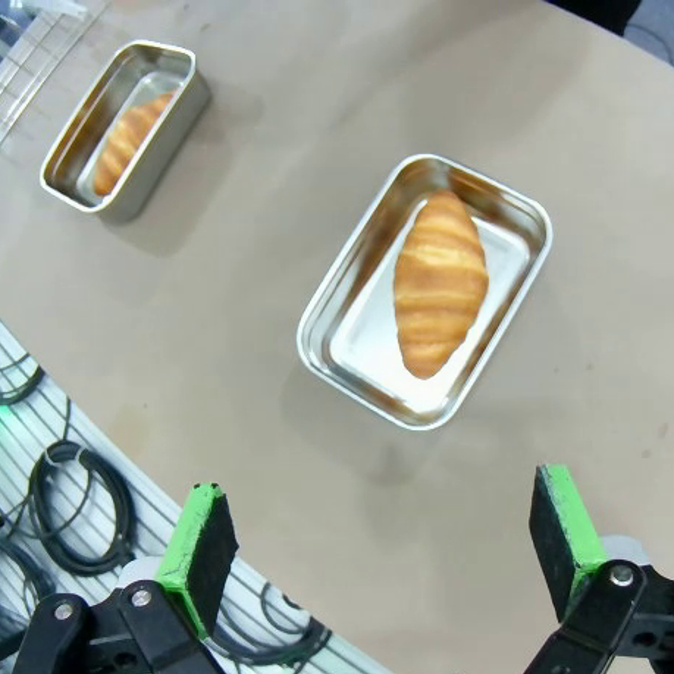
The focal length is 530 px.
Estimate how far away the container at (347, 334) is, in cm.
40.9
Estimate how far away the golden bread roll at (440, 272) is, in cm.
40.8
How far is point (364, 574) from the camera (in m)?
0.409
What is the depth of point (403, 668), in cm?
39.5
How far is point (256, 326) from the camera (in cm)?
44.8
